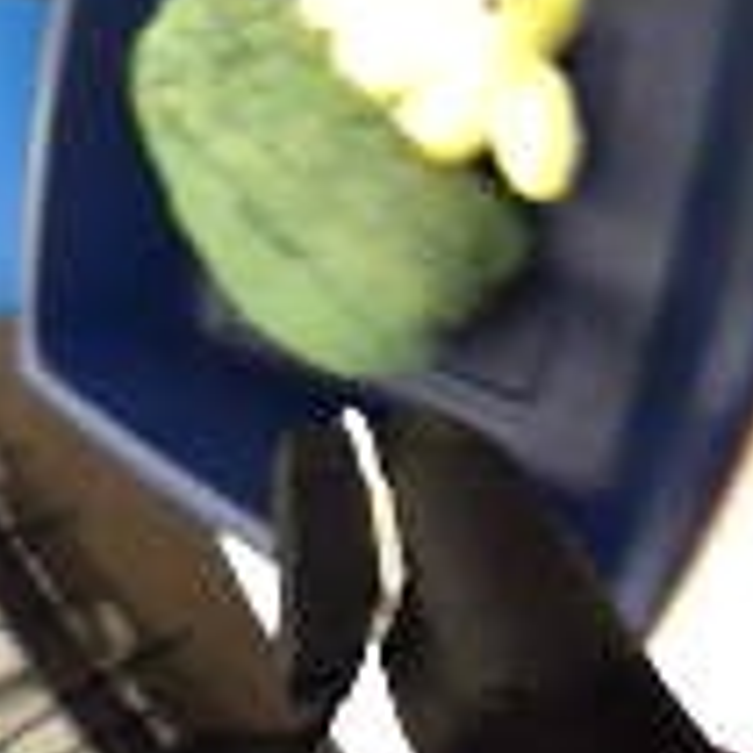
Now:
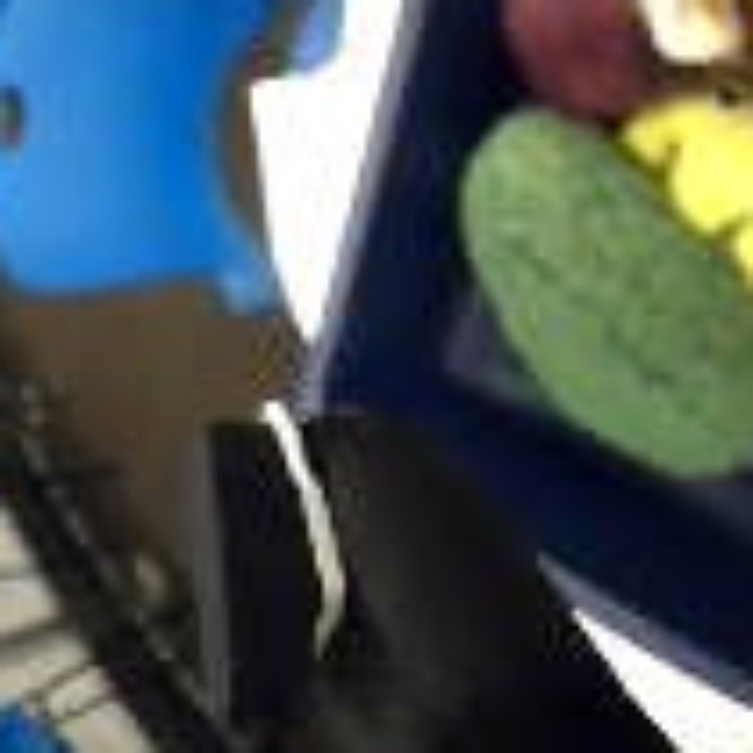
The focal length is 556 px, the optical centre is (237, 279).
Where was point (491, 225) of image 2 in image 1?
[153, 123]
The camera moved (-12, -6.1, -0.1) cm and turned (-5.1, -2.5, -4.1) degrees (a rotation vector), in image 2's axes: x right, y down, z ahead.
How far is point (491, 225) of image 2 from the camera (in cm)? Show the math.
Match in image 1: (153, 123)
Lens distortion: too large to triangulate
Estimated depth ~ 21.1 cm
